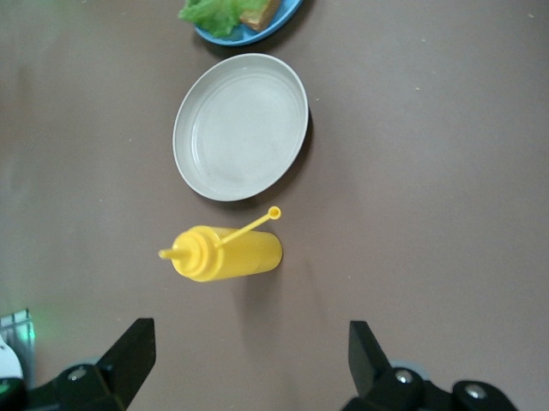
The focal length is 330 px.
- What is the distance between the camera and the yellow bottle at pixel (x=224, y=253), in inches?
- 11.4 inches from the camera.
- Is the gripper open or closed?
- The gripper is open, with its two black fingers spread wide apart.
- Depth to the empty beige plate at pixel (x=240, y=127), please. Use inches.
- It's roughly 17.6 inches from the lens.
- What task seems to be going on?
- The robot seems to be handling food and tableware, perhaps about to pick something up from the table.
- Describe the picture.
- A yellow squeeze bottle lies near an empty whitish plate on a grey-brown surface, with part of a blue plate holding lettuce and bread at the top and black gripper fingers at the bottom.
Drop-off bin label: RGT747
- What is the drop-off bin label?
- The drop-off bin label is RGT747.
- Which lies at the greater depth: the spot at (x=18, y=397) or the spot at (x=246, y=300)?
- The spot at (x=246, y=300) is farther.
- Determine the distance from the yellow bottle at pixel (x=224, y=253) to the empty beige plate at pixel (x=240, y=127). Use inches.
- ~8.5 inches
